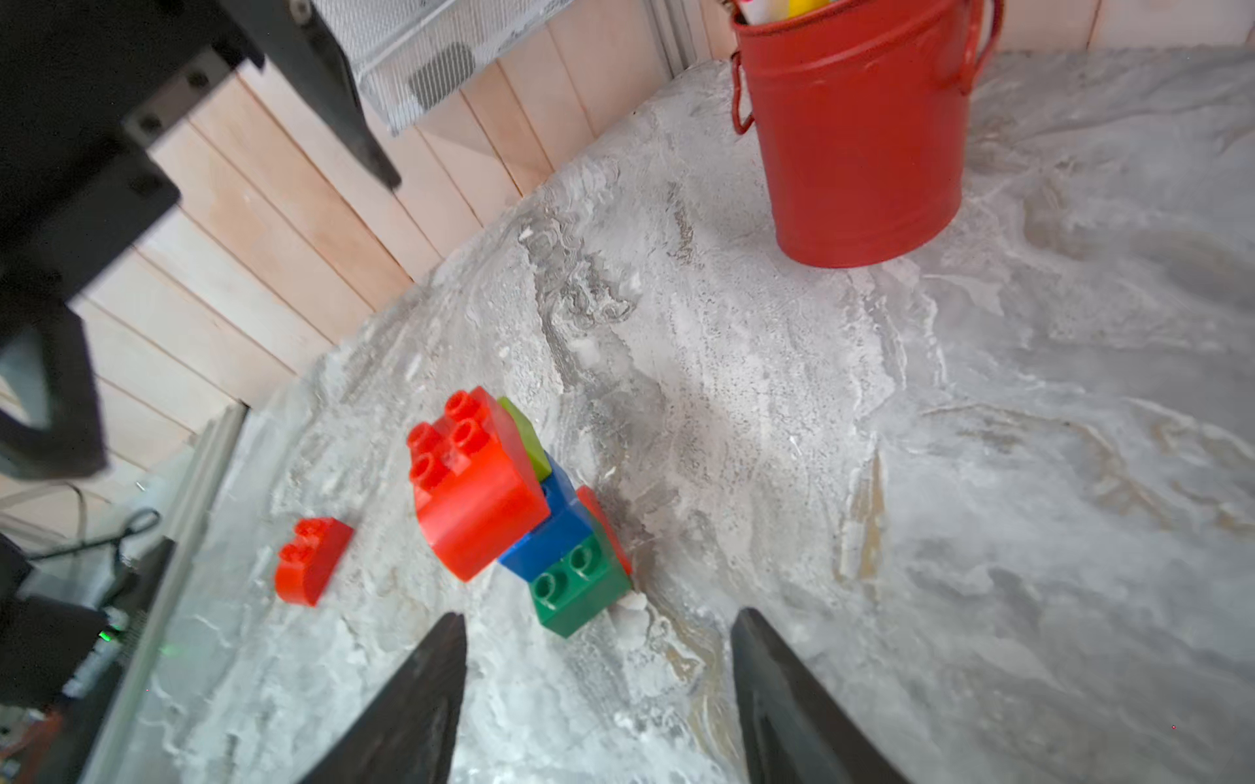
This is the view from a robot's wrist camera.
Which side, left or right, should the arm veer to avoid clipping the lego at <311, 553>? Answer: right
Which of the two gets the smaller horizontal pixel coordinate, the green brick at <585, 581> or the lego at <311, 553>? Answer: the lego
